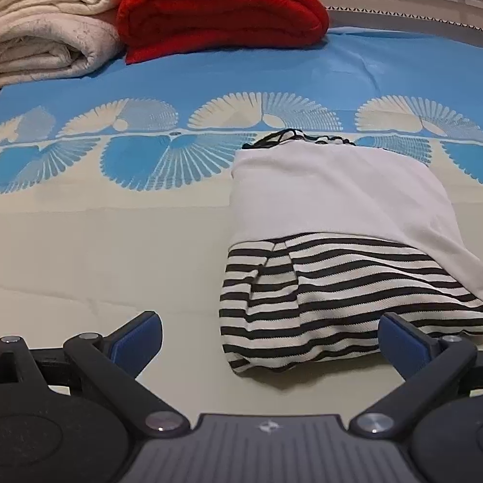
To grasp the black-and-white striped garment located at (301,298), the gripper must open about 4.4 inches.
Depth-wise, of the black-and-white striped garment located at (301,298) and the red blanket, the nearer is the black-and-white striped garment.
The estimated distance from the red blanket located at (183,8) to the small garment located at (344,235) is 31.8 inches.
